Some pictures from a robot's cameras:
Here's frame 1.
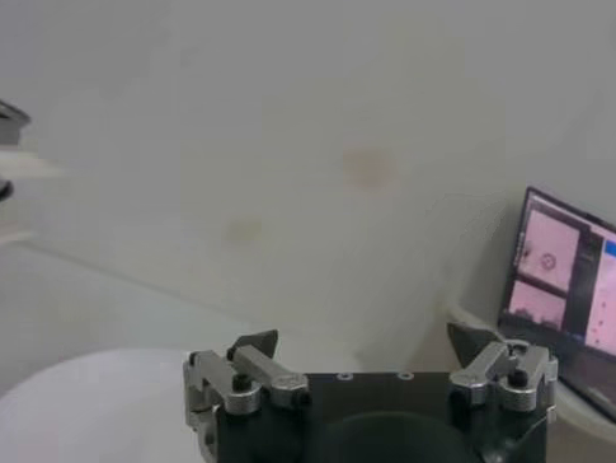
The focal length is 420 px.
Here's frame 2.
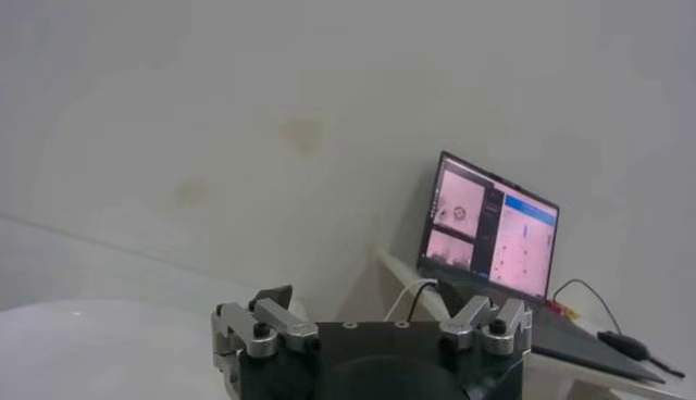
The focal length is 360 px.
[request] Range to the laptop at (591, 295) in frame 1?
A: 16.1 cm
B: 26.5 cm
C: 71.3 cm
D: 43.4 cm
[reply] C
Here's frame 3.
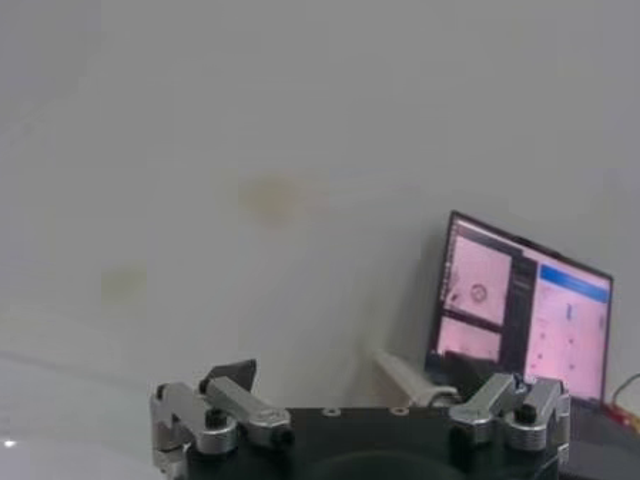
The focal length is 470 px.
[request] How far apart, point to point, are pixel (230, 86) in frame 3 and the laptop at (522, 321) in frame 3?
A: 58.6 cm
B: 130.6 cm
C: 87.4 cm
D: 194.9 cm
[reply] A
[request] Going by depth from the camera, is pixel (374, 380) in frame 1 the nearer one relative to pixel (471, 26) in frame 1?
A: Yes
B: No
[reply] A
